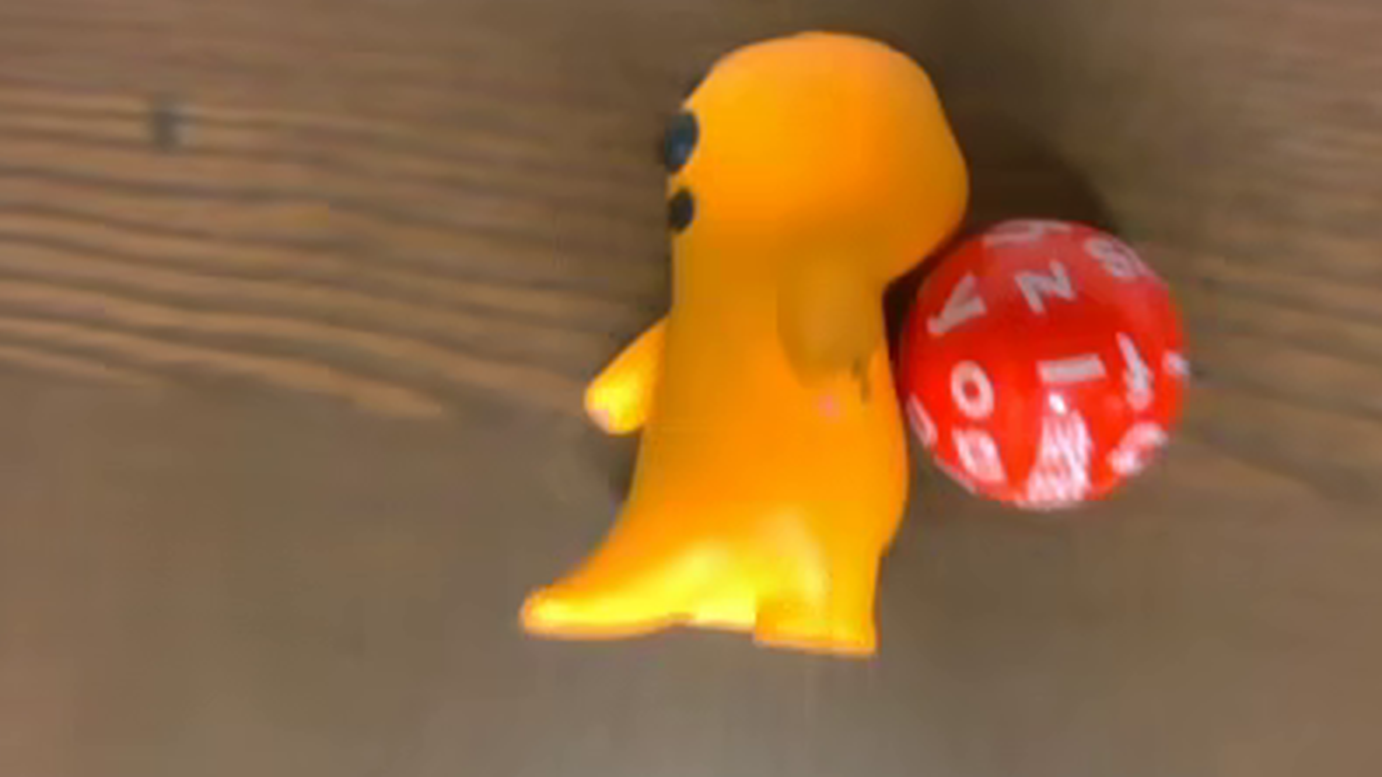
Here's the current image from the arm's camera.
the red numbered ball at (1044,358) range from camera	22.9 cm
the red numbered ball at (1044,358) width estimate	5.9 cm
